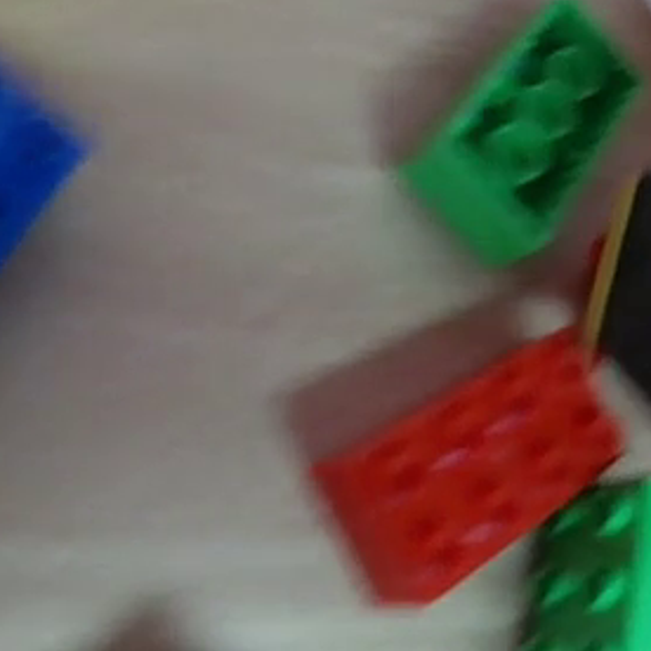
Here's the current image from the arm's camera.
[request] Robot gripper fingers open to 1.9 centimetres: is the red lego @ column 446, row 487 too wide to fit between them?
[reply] Yes
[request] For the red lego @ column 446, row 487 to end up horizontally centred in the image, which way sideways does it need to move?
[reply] Left
